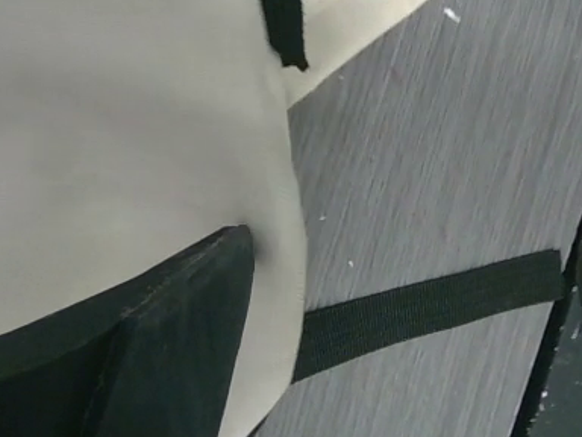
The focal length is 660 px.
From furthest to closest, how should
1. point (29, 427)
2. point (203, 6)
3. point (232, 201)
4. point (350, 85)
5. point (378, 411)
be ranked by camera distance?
point (378, 411) > point (350, 85) > point (232, 201) > point (203, 6) > point (29, 427)

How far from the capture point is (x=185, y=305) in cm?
11.4

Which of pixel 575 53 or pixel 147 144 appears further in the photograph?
pixel 575 53

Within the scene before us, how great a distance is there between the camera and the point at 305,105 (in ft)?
0.840

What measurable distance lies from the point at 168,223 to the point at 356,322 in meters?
0.101

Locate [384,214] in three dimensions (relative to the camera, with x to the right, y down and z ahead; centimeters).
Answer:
(4.0, -0.2, 27.5)

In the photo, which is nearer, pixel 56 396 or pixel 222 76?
pixel 56 396

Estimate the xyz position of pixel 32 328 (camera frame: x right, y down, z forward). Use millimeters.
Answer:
(-33, 14, 97)

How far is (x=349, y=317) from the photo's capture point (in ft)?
0.925

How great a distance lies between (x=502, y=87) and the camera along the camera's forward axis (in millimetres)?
273

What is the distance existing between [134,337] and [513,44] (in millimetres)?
228

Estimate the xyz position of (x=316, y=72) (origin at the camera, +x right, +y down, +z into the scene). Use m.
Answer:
(0.010, -0.056, 0.248)

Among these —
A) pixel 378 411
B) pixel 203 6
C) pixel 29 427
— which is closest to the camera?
pixel 29 427

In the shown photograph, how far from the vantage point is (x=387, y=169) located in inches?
10.65

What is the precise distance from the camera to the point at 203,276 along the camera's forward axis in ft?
0.404

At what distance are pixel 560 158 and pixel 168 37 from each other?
18.4cm

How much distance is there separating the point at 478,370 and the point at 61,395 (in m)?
0.258

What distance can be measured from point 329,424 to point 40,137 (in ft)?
0.552

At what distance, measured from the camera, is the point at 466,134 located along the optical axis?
27.4cm

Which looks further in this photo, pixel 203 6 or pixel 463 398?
pixel 463 398

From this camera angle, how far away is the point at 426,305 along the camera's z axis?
28.9 cm

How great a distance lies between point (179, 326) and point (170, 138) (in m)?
0.108

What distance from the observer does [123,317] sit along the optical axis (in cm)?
9.8
